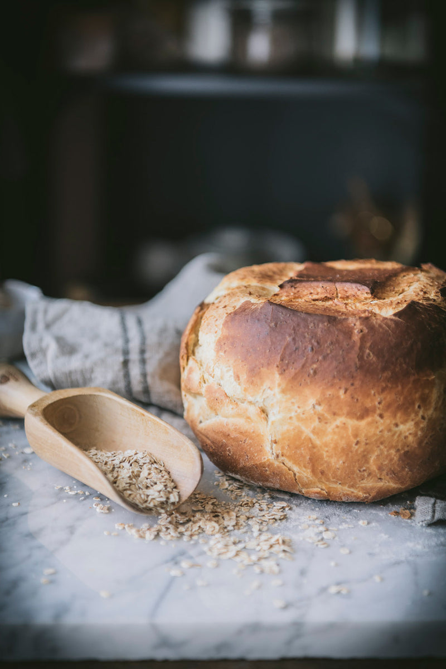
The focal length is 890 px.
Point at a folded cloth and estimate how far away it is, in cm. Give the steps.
Location: (119, 338)
Endpoints: (29, 364), (229, 270)
Size in the image = √((229 − 29)² + (364 − 270)²) = 221 px
Real size ≈ 20.0 cm
Distance from the camera = focal length × real size ÷ size in the image = 890 × 20.0 ÷ 221 = 80.5 cm
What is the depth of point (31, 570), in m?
0.60
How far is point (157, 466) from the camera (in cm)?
65.9
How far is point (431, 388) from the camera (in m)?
0.64
